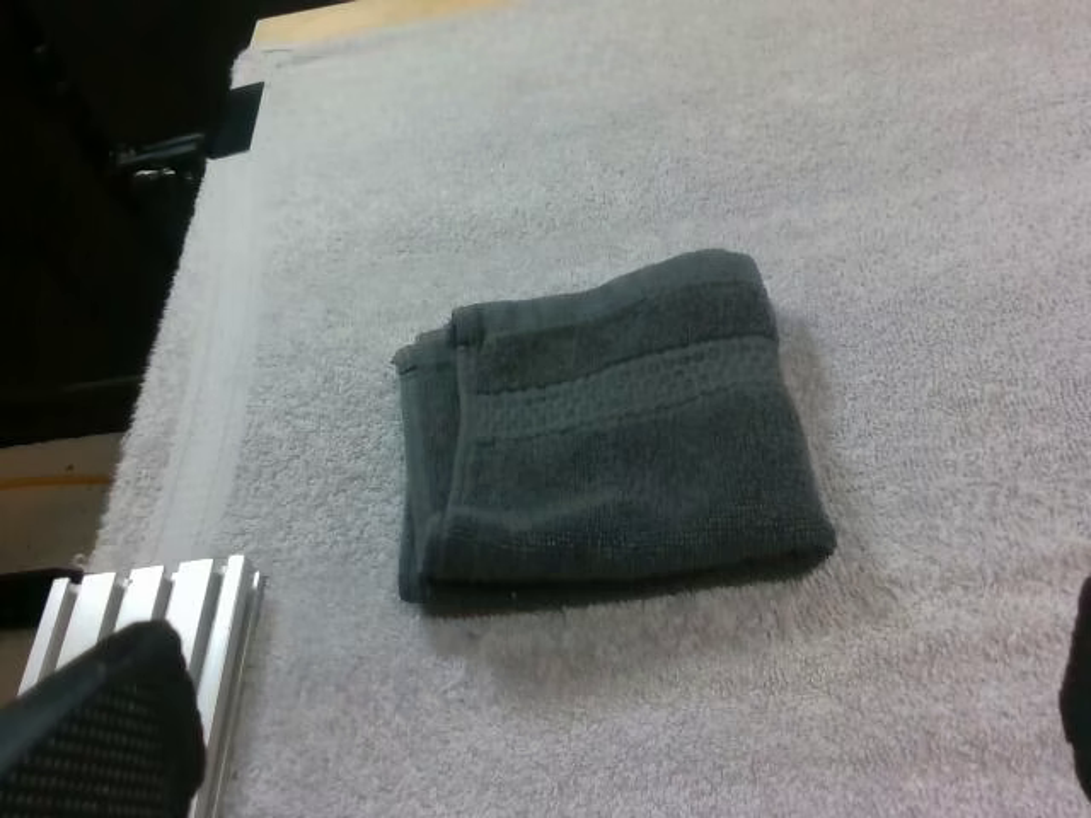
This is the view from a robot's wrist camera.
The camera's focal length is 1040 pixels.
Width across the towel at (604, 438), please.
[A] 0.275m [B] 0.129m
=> [B] 0.129m
